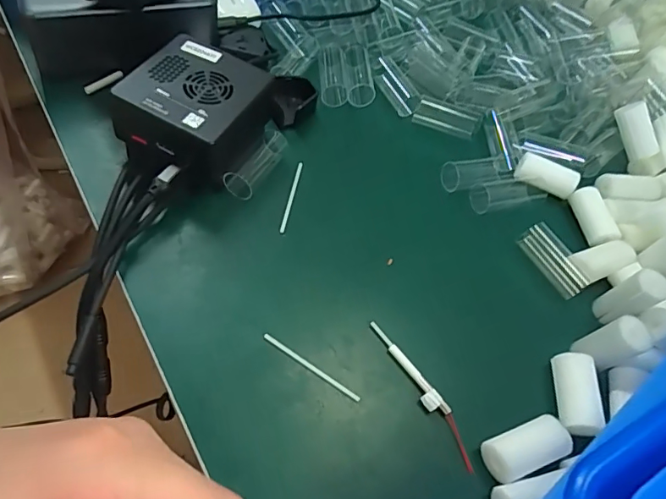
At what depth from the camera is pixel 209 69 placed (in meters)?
0.299

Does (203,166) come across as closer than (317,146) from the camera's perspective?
Yes

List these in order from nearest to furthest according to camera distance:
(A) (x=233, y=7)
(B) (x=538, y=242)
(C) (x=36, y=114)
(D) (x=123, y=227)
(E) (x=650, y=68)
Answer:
(D) (x=123, y=227)
(B) (x=538, y=242)
(A) (x=233, y=7)
(E) (x=650, y=68)
(C) (x=36, y=114)

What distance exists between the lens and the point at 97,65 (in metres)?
0.328

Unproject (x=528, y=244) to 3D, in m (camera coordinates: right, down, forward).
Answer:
(0.130, -0.003, 0.334)

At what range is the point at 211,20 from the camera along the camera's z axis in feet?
1.178

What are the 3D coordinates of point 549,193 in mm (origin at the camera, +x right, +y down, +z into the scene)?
(153, -40, 356)

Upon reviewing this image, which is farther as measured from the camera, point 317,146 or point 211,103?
point 317,146

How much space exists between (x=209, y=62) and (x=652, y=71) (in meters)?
0.371

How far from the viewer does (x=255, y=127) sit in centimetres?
30.7

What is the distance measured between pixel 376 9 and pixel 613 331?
1.074 feet

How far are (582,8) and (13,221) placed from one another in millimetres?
994

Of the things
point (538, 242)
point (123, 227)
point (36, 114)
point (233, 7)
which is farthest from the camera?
point (36, 114)

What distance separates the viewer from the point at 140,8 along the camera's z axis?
31.2 centimetres

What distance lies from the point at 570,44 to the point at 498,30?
7.5 centimetres

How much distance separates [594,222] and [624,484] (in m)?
0.196

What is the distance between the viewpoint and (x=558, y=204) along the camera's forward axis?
356mm

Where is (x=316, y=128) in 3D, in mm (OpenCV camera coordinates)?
(-14, -93, 365)

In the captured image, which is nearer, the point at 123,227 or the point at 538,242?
the point at 123,227

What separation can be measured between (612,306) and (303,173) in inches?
8.24

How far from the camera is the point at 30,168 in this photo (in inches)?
37.69

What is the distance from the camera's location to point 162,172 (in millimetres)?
267

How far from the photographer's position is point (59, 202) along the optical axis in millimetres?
999
